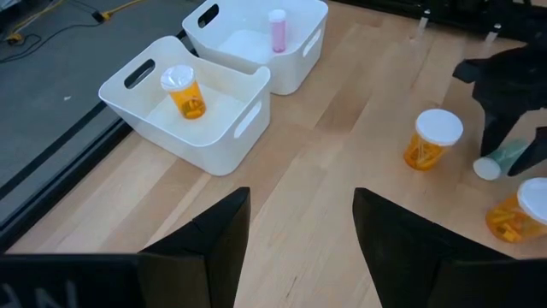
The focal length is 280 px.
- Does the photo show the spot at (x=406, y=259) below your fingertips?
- yes
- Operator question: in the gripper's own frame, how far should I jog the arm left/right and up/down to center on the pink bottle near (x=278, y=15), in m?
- left by 0.008 meters / up by 0.116 meters
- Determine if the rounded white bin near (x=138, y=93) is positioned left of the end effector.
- yes
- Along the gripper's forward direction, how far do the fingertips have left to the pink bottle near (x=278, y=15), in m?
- roughly 0.390 meters
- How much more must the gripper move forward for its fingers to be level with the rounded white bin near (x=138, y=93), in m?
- roughly 0.307 meters
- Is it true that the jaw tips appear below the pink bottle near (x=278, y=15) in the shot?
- yes
